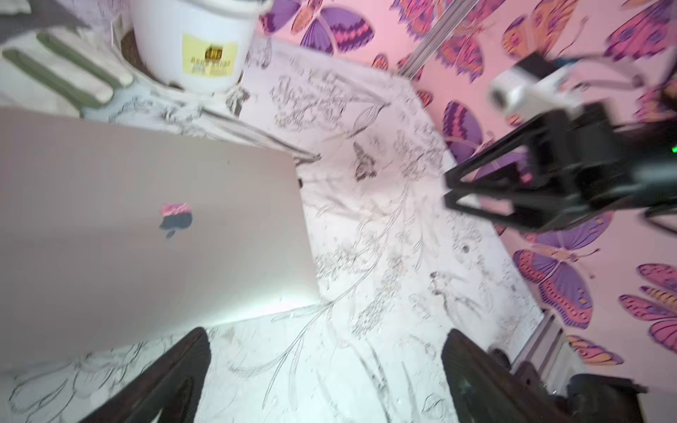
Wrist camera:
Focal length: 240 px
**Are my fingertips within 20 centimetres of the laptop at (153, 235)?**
No

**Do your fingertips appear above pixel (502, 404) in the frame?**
Yes

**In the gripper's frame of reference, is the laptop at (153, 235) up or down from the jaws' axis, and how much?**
4.8 centimetres down

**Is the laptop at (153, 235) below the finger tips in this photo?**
No

